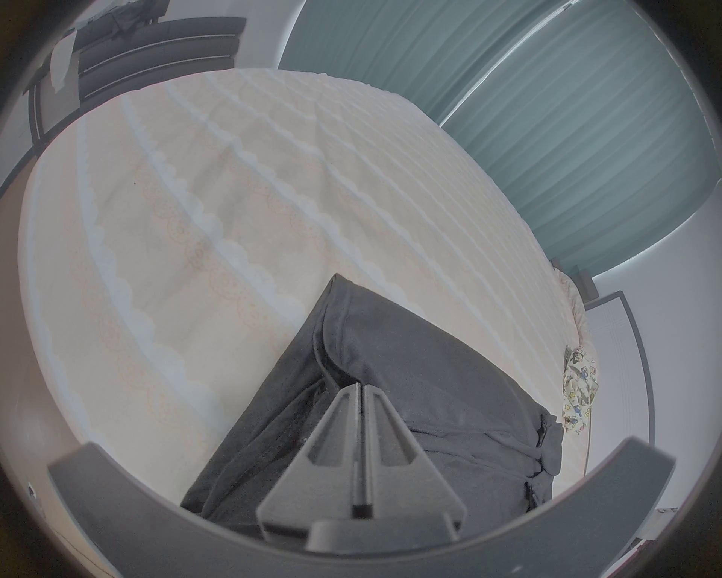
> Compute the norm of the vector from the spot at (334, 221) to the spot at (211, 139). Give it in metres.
0.169 m
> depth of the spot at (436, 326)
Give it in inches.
7.1 in
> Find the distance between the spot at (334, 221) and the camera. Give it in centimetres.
17.8 cm
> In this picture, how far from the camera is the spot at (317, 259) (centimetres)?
15.3 cm
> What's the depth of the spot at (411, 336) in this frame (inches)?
6.4 in
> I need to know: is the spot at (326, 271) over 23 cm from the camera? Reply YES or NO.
NO
